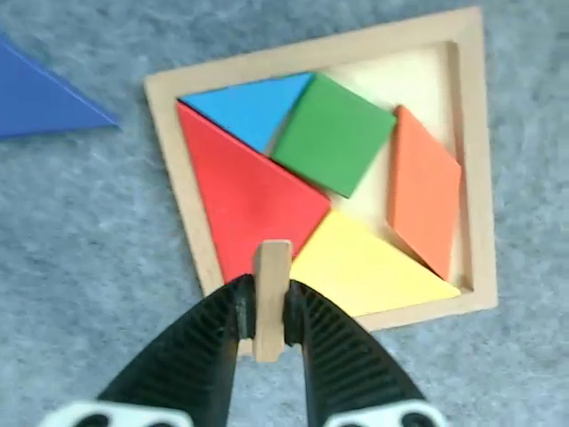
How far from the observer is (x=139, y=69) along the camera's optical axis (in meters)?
0.149

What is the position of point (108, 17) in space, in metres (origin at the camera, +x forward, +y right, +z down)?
(0.144, -0.067, -0.070)

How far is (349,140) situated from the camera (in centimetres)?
14.8

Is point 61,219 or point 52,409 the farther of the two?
point 52,409

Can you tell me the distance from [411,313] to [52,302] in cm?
15.4

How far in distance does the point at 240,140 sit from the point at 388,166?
5.8cm

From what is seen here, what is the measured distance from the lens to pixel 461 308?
0.171 metres

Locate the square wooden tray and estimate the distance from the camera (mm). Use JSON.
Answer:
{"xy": [311, 59], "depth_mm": 142}

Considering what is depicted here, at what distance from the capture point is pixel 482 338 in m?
0.186

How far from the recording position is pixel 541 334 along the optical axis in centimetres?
18.5

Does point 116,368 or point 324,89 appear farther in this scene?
point 116,368

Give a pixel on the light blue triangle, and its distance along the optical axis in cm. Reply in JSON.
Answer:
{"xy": [250, 101], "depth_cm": 14.4}

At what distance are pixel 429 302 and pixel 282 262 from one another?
3.27 inches

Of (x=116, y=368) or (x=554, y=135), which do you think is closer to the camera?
(x=554, y=135)

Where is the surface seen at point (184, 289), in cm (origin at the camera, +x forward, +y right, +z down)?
(17.3, -4.7, 3.3)

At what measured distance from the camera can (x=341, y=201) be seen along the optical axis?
161 mm

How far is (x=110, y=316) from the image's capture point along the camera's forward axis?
17.5 centimetres

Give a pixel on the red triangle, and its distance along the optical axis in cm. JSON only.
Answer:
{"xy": [250, 196], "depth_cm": 15.4}

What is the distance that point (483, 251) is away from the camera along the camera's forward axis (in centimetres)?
16.5

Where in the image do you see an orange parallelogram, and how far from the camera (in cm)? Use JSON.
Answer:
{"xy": [425, 191], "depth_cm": 15.7}

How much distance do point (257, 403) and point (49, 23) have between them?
180mm

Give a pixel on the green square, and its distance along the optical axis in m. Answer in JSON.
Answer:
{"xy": [333, 133], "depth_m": 0.148}
